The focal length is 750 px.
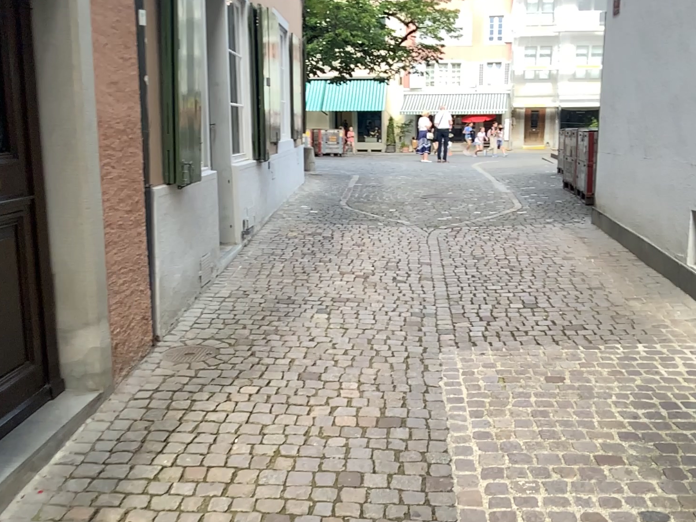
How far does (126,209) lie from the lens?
3.76m

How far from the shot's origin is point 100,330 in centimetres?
355

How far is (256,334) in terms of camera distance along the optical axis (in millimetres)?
4454

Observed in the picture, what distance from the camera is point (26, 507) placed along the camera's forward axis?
8.51 ft

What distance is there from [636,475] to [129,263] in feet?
8.30

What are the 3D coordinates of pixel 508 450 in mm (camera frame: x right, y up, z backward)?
(643, -759, -2984)

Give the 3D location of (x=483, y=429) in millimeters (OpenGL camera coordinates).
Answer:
(578, -716, -3176)

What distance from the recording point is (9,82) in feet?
9.88

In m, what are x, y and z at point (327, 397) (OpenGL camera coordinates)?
(-0.09, -0.64, -3.53)

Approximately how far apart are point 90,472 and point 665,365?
9.05 ft

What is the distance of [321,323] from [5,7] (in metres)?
2.46

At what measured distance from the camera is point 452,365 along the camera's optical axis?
3.92 m

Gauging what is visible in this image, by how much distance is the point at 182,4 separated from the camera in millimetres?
4537

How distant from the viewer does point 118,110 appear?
365 centimetres

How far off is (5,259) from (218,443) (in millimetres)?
1095

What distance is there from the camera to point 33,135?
316 centimetres
